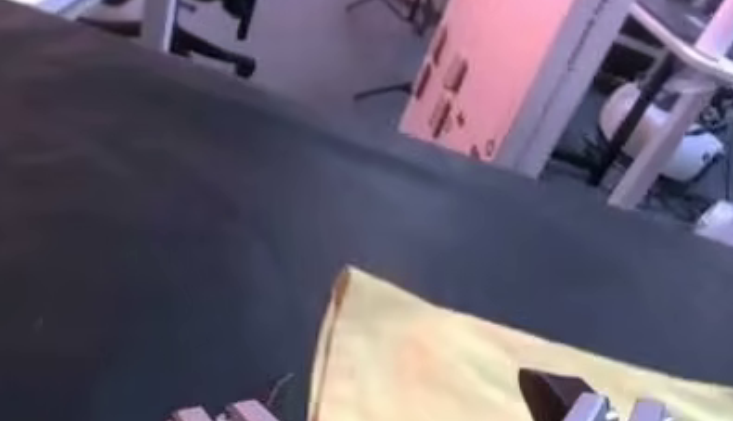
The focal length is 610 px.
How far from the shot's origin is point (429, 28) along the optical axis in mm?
3405

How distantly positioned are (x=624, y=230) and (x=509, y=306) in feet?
0.68

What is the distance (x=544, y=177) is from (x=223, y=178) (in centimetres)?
218.2

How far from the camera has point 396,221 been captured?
0.44 m

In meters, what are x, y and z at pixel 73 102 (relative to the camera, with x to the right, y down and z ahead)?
(-0.198, -0.072, 0.422)

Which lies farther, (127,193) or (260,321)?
(127,193)

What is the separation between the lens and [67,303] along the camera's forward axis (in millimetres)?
296

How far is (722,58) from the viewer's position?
4.264ft

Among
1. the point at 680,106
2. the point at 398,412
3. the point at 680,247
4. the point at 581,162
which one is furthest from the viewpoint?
the point at 581,162

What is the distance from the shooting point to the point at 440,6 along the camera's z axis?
3557mm

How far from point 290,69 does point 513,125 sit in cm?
142.1

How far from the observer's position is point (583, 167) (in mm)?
2579

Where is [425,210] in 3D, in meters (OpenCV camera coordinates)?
(0.046, 0.000, 0.464)

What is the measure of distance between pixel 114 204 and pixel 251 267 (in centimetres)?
8.8

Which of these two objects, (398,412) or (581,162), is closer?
(398,412)

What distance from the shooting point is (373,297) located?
0.36 metres

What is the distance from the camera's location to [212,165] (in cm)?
41.9

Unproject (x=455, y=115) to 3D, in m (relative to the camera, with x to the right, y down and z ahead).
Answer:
(0.223, -0.233, 1.522)

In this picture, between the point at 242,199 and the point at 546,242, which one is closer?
the point at 242,199

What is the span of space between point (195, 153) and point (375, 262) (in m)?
0.14

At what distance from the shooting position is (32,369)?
263 mm

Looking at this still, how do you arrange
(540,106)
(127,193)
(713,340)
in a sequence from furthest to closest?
(540,106)
(713,340)
(127,193)

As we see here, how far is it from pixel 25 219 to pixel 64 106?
11.6cm
